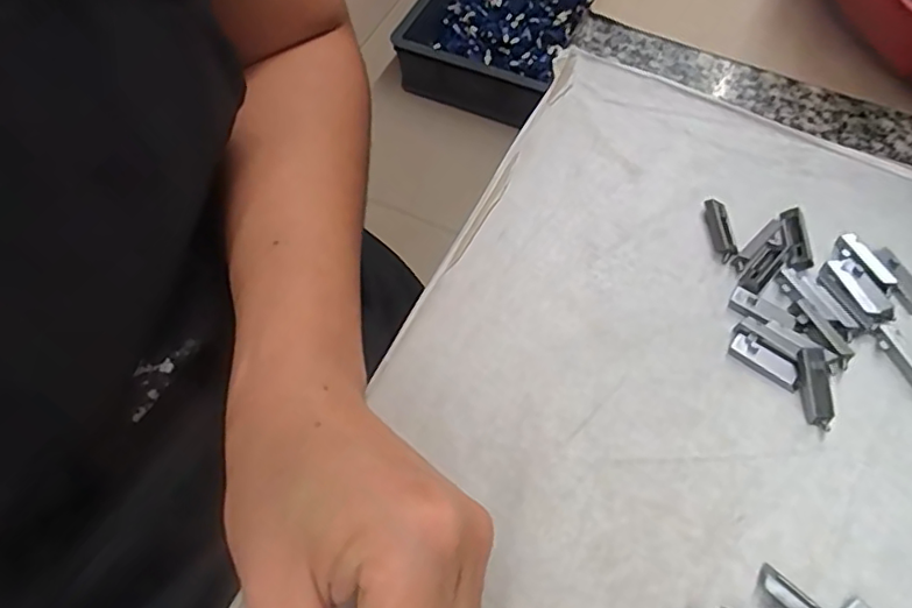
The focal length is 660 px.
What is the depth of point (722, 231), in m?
0.255
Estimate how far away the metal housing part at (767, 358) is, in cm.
22.9
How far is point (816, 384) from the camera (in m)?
0.219
